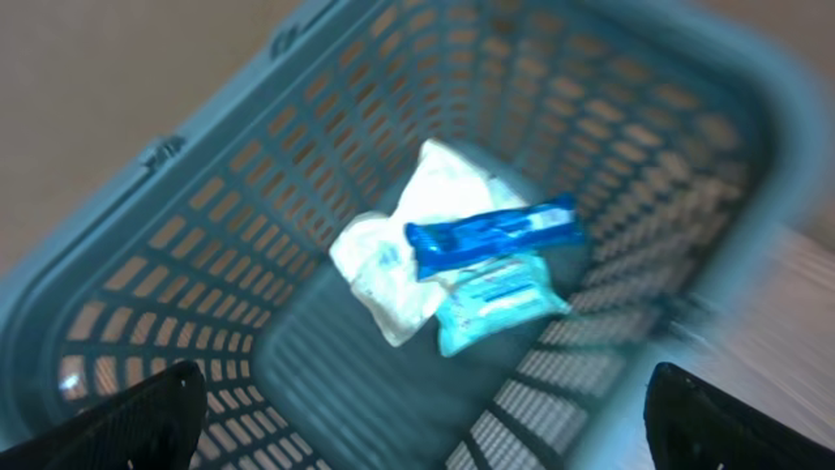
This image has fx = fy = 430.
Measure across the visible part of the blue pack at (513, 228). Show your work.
Real span ≈ 17.1 cm
Edge pixels: (415, 251), (575, 214)
Span in pixels = √((575 − 415)² + (251 − 214)²) = 164 px
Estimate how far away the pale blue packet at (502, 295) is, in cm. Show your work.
Real span ≈ 11.9 cm
Edge pixels: (438, 319), (548, 279)
Span in pixels = √((548 − 438)² + (319 − 279)²) = 117 px
Distance from the camera = focal length × real span / span in pixels = 430 × 11.9 / 117 = 43.7 cm
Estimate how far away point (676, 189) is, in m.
0.310
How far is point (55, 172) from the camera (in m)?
0.459
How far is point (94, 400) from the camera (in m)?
0.269
